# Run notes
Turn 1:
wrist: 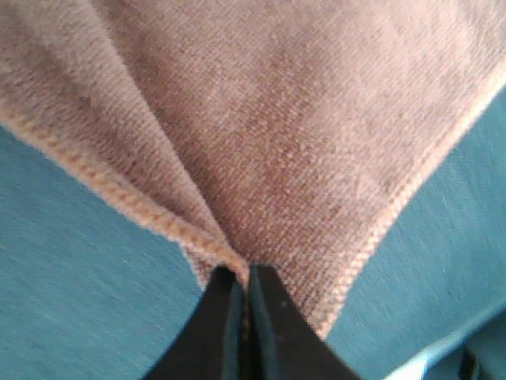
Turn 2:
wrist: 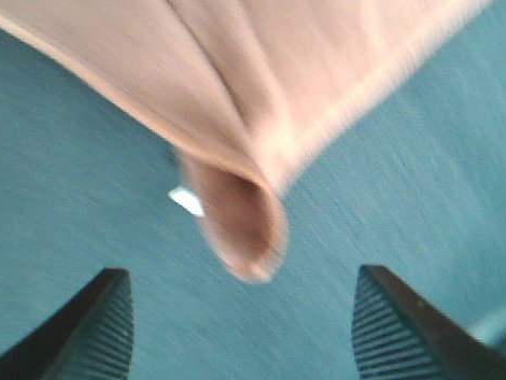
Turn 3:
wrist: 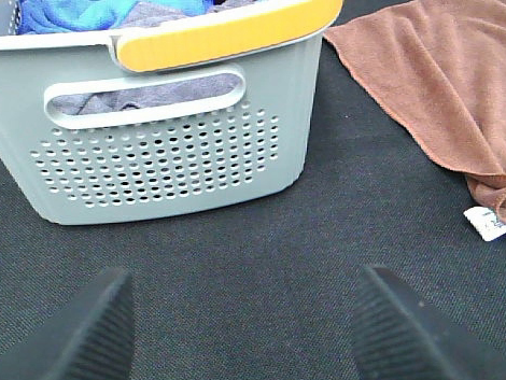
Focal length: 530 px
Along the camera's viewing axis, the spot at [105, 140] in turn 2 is 21.8 cm out.
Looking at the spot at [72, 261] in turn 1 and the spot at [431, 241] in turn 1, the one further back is the spot at [431, 241] in turn 1.
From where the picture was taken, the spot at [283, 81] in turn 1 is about 19.1 cm away.
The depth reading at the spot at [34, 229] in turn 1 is 21.5 cm.
